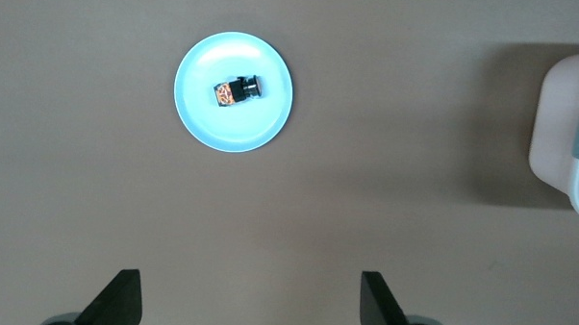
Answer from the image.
**Approach-axis distance from fingertips to the switch seen at 238,89, please.
A: 24.6 inches
B: 16.2 inches
C: 10.7 inches**
B

**Could you tell me how far to the left or right the switch seen at 238,89 is from the fingers?
A: left: 1.8 inches
B: right: 1.8 inches**
A

**As viewed from the wrist camera, by how much is the switch seen at 238,89 above or below the gripper's line?
A: down: 4.7 inches
B: up: 4.7 inches**
B

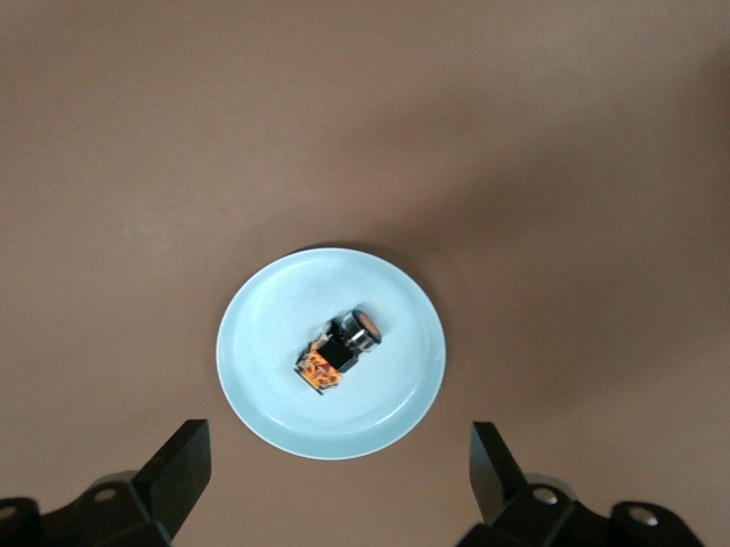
**Approach-axis distance from fingertips to the blue plate seen at 268,342, please.
A: 12.0 inches
B: 8.0 inches**
B

**Could you tell me how far to the left or right the blue plate seen at 268,342 is from the fingers?
A: right: 2.9 inches
B: left: 2.9 inches**
B

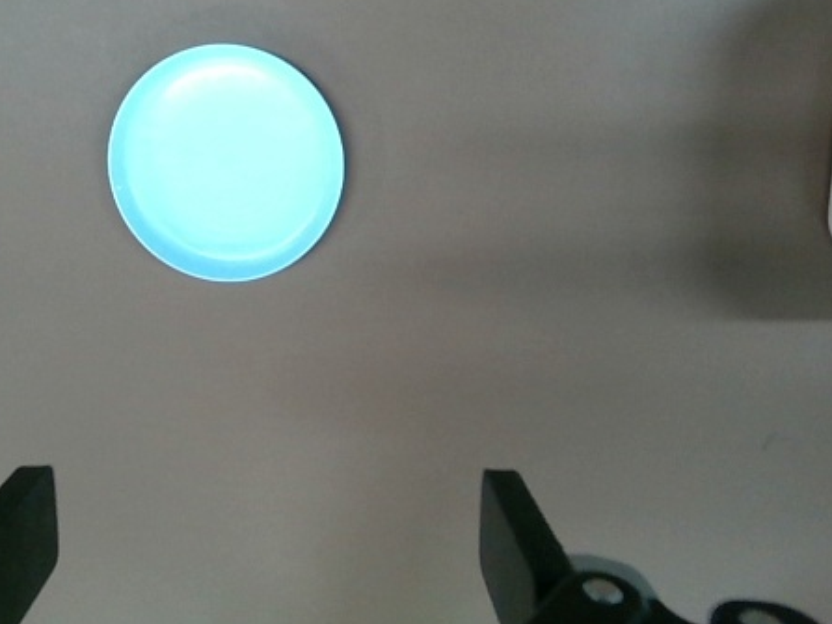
**Approach-axis distance from fingertips to the glossy blue plate seen at 228,164, please.
A: 16.4 inches
B: 5.3 inches
C: 9.3 inches**
A

**Could you tell me how far to the left or right the glossy blue plate seen at 228,164 is from the fingers?
A: left: 2.3 inches
B: right: 2.3 inches**
A

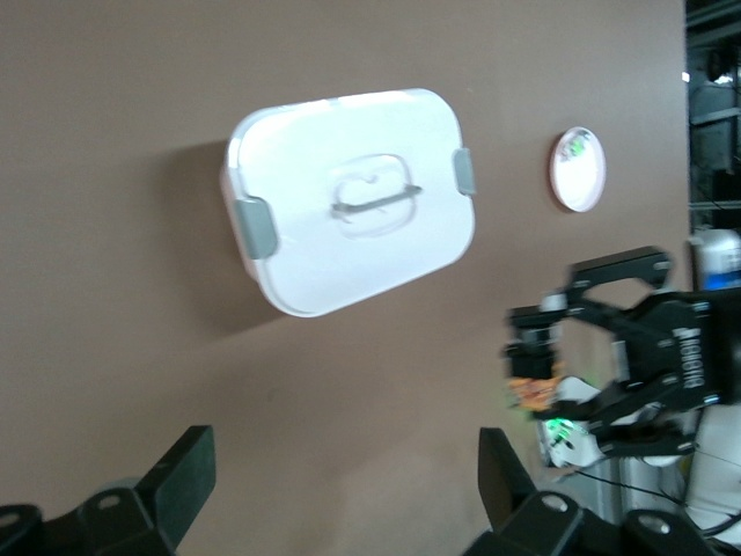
**Approach-axis distance from fingertips to the box seen at 349,197, please.
A: 14.9 inches
B: 21.9 inches**
A

